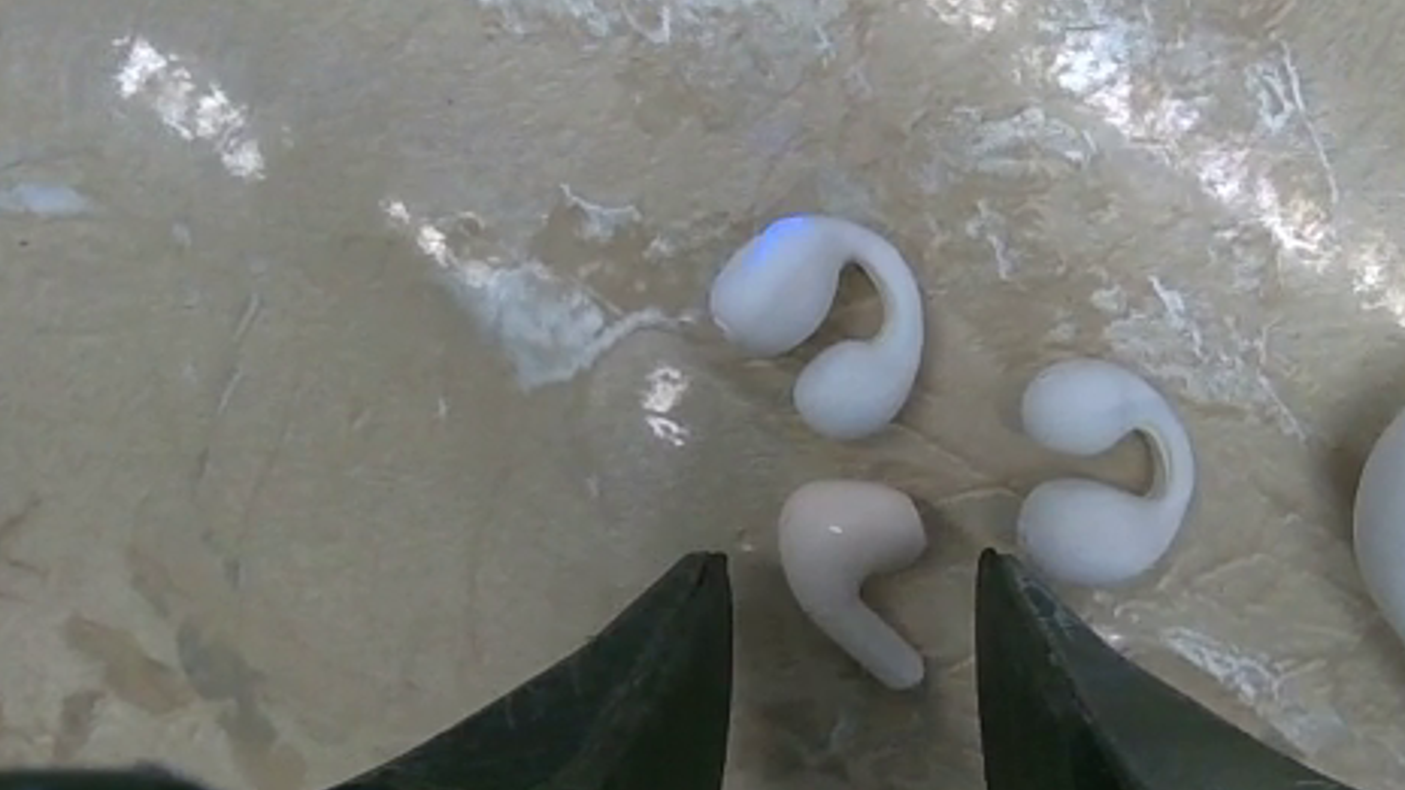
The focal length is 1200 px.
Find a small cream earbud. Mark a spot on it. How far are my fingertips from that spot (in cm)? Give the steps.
Where the fingertips would meet: at (851, 579), depth ≈ 14.9 cm
Small cream earbud: at (852, 564), depth ≈ 15.7 cm
Ahead = object depth - fingertip depth = 15.7 - 14.9 = 0.8 cm
Right of the fingertips ≈ 0.0 cm
Down from the fingertips ≈ -0.1 cm
Distance = sqrt(ahead^2 + right^2 + down^2) = sqrt(0.8^2 + 0.0^2 + (-0.1)^2) = 0.8 cm
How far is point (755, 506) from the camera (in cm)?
15.8
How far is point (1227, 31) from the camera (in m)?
0.14
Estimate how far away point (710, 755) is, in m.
0.12
